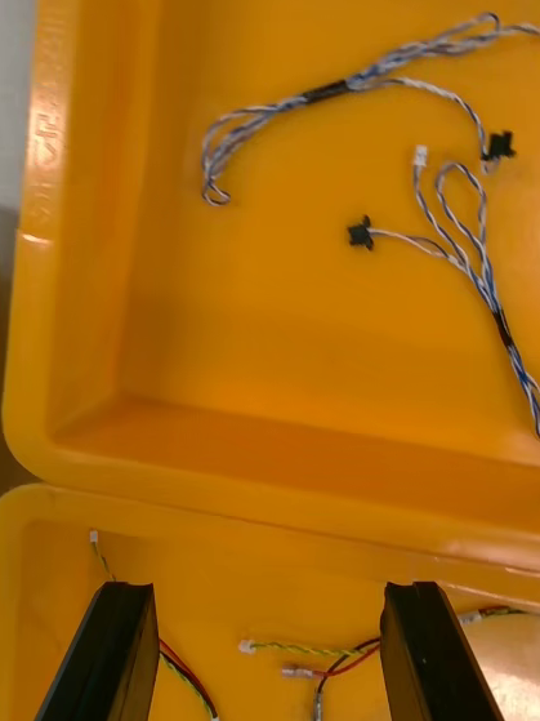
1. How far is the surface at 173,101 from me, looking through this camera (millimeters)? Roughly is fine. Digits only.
227
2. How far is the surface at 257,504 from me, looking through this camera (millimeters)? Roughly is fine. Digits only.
192
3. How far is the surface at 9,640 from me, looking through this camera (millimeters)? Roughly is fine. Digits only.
208
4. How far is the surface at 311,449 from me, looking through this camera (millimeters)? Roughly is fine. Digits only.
229
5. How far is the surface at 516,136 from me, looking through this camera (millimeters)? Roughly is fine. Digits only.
219
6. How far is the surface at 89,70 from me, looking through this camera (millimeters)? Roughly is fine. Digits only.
177
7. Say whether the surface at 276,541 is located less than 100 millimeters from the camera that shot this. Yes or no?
no
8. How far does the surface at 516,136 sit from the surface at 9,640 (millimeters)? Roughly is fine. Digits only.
302
